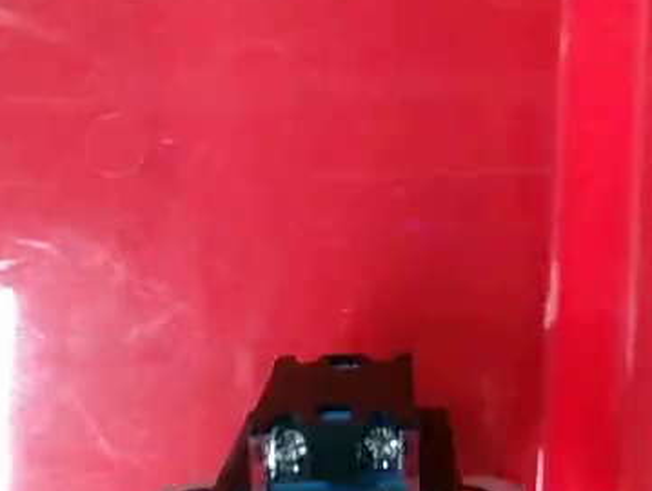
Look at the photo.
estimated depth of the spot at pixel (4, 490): 7.4 inches
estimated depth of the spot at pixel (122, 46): 6.9 inches
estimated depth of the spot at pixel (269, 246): 6.8 inches
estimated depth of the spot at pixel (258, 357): 6.9 inches
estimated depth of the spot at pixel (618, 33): 5.4 inches
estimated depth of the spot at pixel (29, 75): 7.1 inches
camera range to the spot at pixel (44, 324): 7.2 inches
